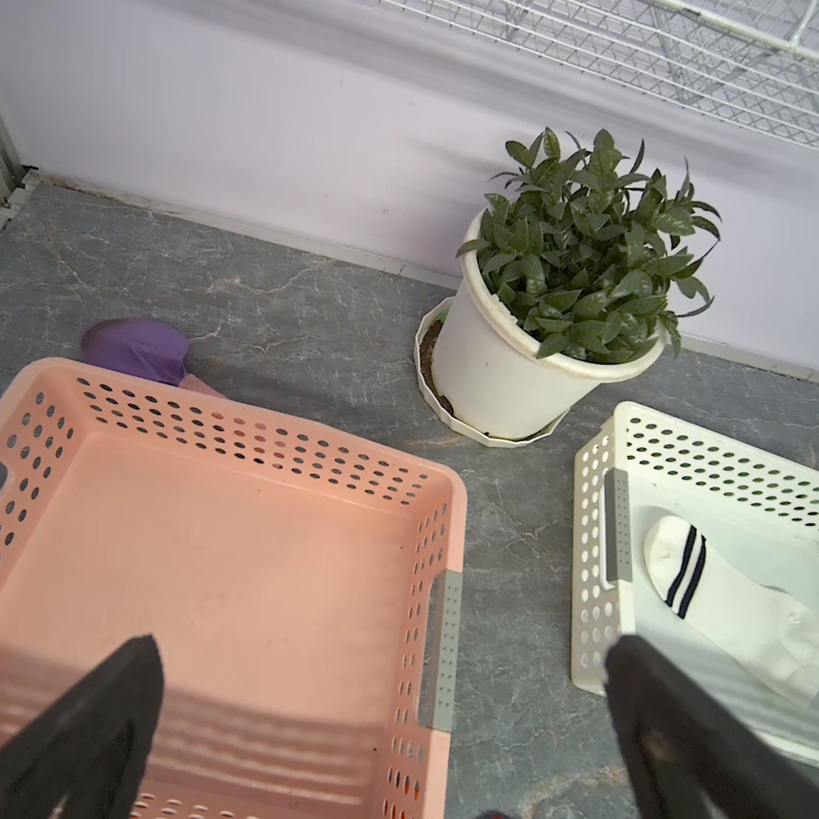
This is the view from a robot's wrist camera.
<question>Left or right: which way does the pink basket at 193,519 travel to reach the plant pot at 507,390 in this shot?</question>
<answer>right</answer>
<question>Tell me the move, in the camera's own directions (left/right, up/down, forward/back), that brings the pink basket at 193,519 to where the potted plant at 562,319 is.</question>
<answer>right 26.3 centimeters, up 13.4 centimeters, back 3.5 centimeters</answer>
